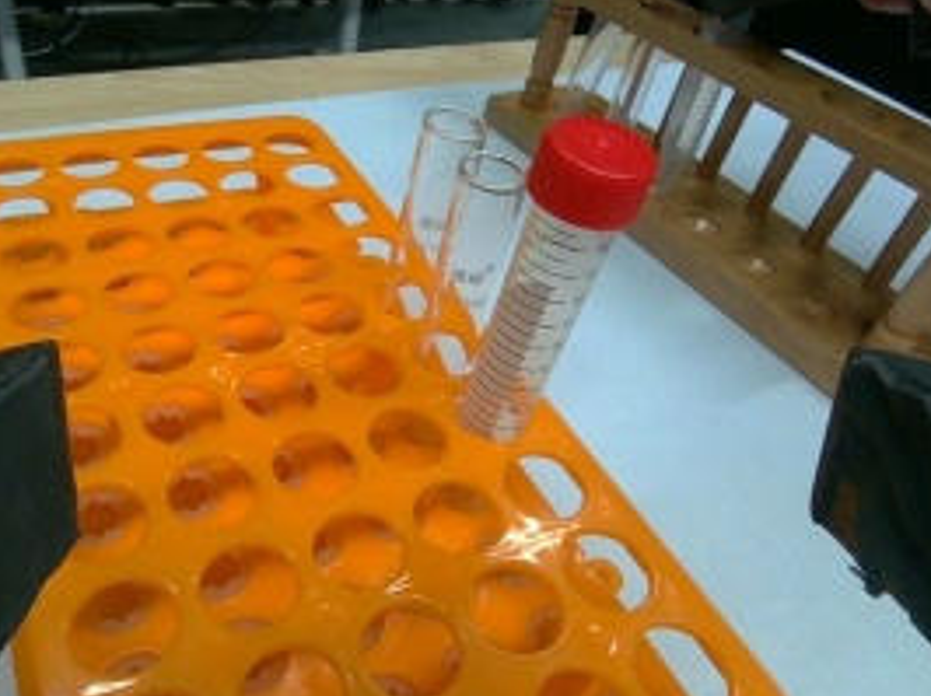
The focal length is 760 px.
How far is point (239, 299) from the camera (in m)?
0.201
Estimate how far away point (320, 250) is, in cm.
22.1
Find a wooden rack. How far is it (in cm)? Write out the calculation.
Location: (817, 306)
Opposite edges: (704, 295), (815, 72)
Span in the image = sqrt((815 - 704)^2 + (295 - 72)^2) = 249 px
Real span ≈ 9.1 cm
Distance from the camera = focal length * real span / span in the image = 760 * 9.1 / 249 = 27.8 cm
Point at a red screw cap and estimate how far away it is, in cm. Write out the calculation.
Location: (596, 162)
Opposite edges: (536, 151), (647, 195)
Span in the image = sqrt((647 - 536)^2 + (195 - 151)^2) = 119 px
Real span ≈ 2.0 cm
Distance from the camera = focal length * real span / span in the image = 760 * 2.0 / 119 = 12.8 cm
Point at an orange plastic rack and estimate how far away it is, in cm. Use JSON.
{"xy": [337, 592], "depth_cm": 14.2}
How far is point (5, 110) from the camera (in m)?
0.393
